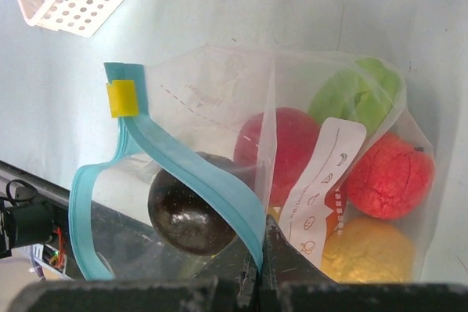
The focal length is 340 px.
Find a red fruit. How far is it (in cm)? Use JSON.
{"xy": [391, 175], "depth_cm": 24.5}
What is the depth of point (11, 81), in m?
0.590
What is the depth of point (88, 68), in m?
0.488
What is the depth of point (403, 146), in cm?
25.2
